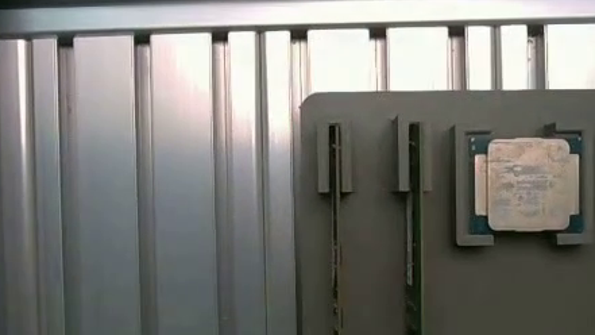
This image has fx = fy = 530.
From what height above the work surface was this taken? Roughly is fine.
0.27 m.
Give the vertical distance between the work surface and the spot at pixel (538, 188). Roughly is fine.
0.02 m.
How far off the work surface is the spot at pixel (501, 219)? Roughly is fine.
0.02 m.
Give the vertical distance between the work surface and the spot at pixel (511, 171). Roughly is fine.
0.02 m.
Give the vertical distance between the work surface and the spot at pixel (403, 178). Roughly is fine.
0.03 m.
